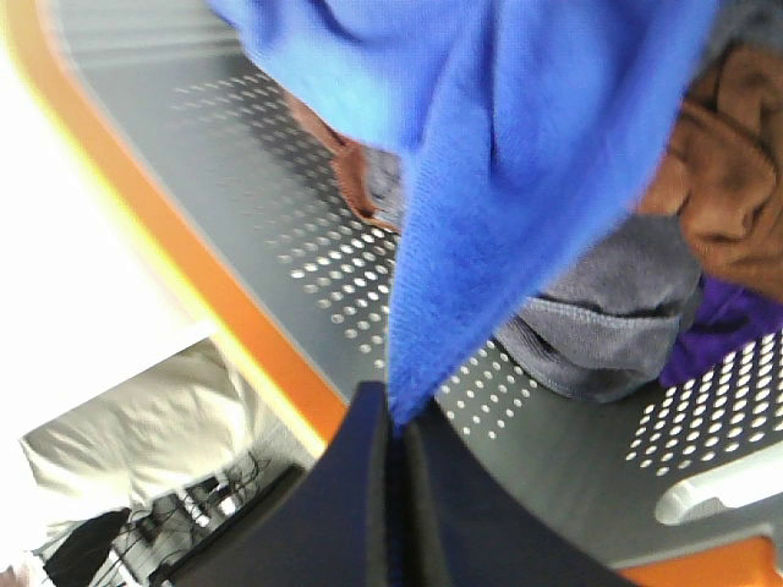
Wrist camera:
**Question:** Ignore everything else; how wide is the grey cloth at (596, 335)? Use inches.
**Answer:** 2.7

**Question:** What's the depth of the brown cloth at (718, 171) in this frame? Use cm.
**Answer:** 26.9

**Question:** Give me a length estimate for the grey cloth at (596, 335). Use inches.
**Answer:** 3.9

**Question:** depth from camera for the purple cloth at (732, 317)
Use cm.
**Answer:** 30.5

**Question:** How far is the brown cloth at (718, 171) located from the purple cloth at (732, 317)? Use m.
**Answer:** 0.080

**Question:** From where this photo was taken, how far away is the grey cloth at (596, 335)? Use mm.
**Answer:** 297

